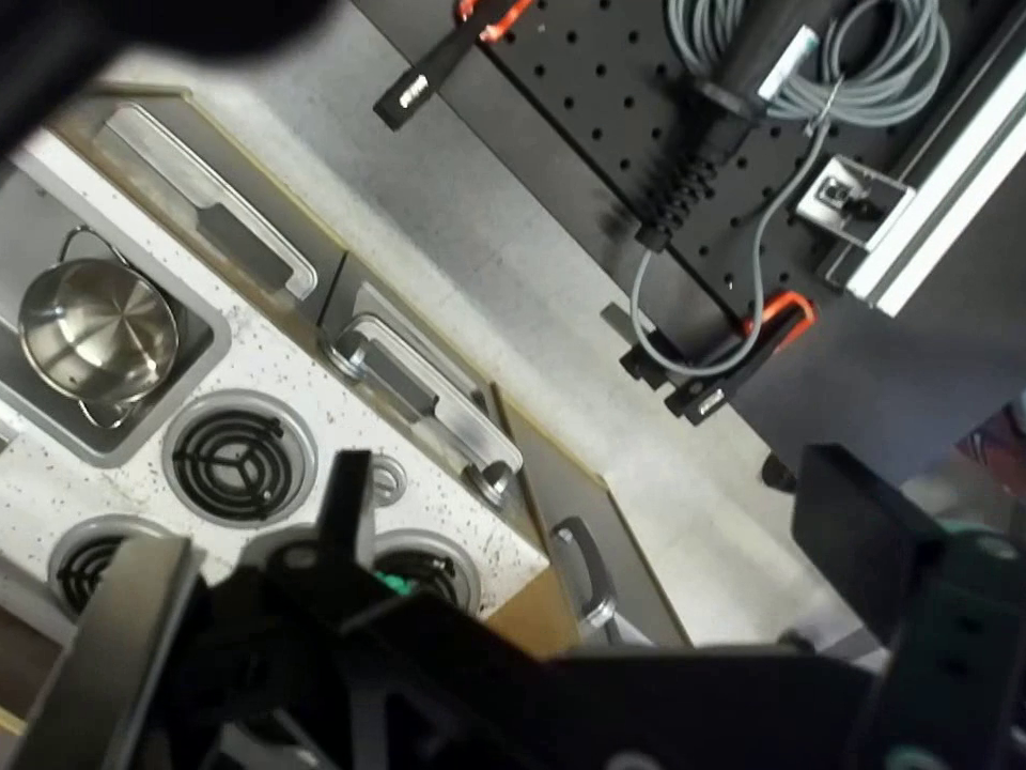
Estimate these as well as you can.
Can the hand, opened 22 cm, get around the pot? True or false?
true
